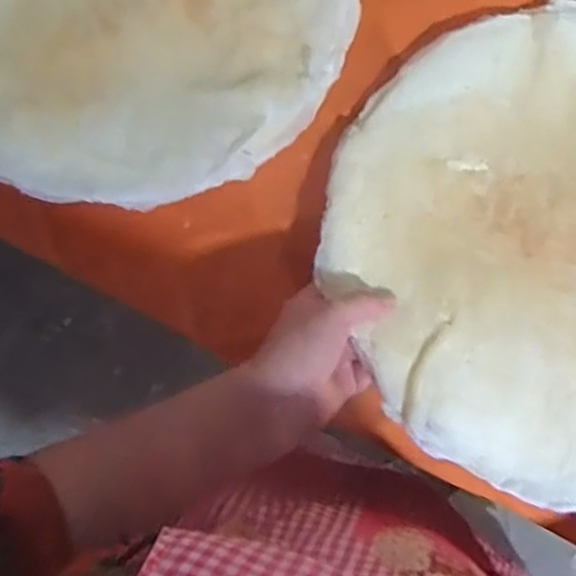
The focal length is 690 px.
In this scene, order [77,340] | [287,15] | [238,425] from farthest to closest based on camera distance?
1. [77,340]
2. [287,15]
3. [238,425]

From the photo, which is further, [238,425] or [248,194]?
[248,194]

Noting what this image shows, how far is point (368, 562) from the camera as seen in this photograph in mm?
432

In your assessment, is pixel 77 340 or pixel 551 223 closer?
pixel 551 223

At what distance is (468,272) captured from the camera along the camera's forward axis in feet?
1.70

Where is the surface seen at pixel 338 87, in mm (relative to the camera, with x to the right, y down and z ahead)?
(42, -170, 565)

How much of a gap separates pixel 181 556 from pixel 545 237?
0.35 meters

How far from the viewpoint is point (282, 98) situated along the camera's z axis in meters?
0.53

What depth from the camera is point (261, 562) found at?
33.3 cm

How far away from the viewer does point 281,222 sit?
57.4 cm

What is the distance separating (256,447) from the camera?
45.5 centimetres

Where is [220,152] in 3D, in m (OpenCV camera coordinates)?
(-0.052, -0.106, 0.532)

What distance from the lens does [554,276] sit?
519 millimetres

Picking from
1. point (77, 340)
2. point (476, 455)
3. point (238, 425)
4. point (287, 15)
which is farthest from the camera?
point (77, 340)

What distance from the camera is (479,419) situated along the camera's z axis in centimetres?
50.3

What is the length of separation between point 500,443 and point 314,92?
0.30 meters

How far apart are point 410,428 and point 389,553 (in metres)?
0.08

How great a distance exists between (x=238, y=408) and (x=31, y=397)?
106.7cm

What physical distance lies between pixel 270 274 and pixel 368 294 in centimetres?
10.4

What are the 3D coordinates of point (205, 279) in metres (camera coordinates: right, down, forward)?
(-0.066, -0.010, 0.573)

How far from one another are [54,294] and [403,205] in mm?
988

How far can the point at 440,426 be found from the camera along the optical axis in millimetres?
496

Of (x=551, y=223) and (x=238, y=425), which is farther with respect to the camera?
(x=551, y=223)
